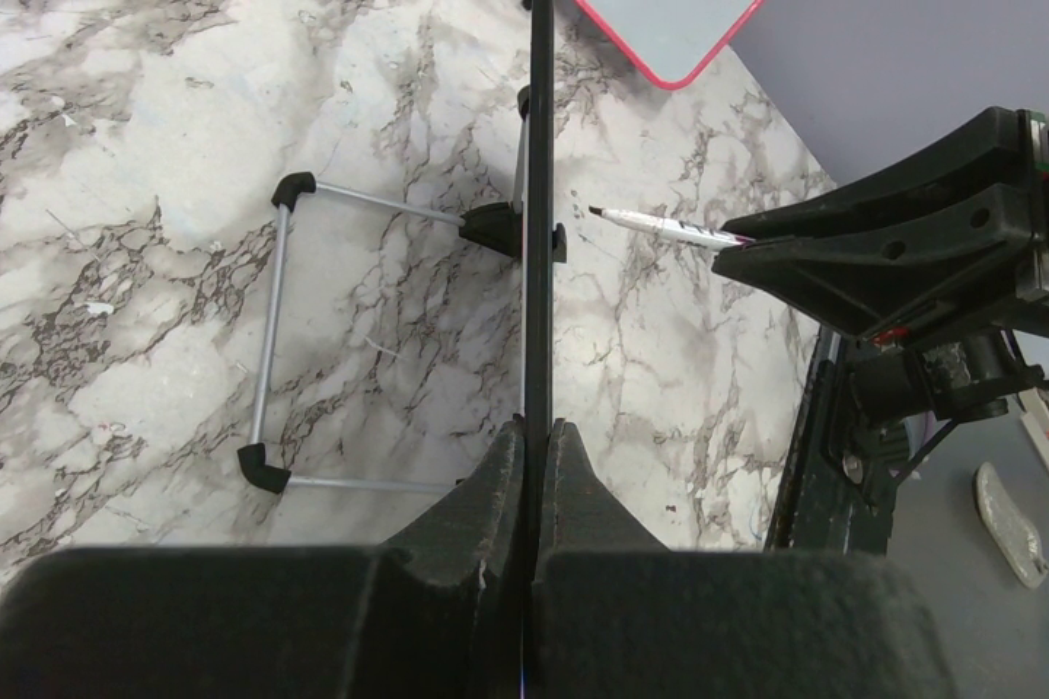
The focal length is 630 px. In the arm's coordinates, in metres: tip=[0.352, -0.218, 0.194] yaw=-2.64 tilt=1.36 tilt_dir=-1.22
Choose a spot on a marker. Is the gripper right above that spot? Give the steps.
Marker: at (679, 232)
Going straight down, the gripper lands at: (322, 538)
Offset right in the picture ≈ 0.105 m
Offset up in the picture ≈ 0.133 m
Picture right, in the arm's axes = (cos(yaw), sin(yaw)) = (cos(-2.64), sin(-2.64)) = (-0.877, -0.481)
Picture up, in the arm's axes = (-sin(yaw), cos(yaw)) = (0.481, -0.877)
Move = offset right · picture right + offset up · picture up = 0.105 · (-0.877, -0.481) + 0.133 · (0.481, -0.877) = (-0.028, -0.167) m
New position = tip + move = (0.352, -0.218) + (-0.028, -0.167) = (0.324, -0.385) m
Length of the move = √((-0.028)² + (-0.167)²) = 0.169 m
Lined up (within 0.02 m)? 0.169 ≥ 0.02, so no
